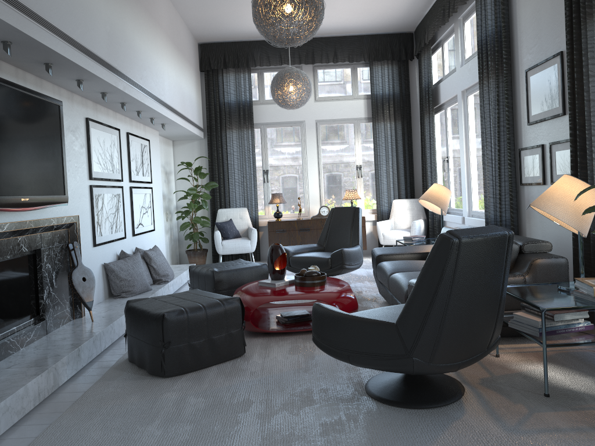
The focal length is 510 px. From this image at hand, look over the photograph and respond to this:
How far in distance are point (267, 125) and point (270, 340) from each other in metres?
4.78

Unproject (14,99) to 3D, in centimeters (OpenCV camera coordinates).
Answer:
(-164, -60, 299)

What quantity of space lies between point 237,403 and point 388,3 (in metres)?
5.46

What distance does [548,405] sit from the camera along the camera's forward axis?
89.6 inches

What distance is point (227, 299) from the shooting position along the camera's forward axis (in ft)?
10.3

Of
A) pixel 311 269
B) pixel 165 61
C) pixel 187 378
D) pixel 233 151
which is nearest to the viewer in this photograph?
pixel 187 378

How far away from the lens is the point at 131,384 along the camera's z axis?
2805mm

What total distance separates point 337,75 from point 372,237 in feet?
8.27

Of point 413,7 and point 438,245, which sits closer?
point 438,245

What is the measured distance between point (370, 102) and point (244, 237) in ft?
9.16

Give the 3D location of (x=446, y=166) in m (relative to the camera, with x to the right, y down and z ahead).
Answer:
(2.02, -0.49, 6.97)

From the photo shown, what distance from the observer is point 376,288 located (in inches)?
201

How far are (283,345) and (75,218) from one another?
182cm

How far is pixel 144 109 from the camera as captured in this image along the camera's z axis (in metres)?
5.00

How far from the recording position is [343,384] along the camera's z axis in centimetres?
262

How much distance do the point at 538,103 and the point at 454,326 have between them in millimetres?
2726

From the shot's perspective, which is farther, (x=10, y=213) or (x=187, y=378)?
(x=10, y=213)

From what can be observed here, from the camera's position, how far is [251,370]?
2.94 m

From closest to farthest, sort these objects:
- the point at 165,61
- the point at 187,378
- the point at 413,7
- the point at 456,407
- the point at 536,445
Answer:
the point at 536,445 < the point at 456,407 < the point at 187,378 < the point at 165,61 < the point at 413,7

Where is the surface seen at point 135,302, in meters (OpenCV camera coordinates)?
(-1.02, 0.63, 3.25)

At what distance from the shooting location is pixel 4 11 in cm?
244

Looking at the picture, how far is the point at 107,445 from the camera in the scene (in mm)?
2125
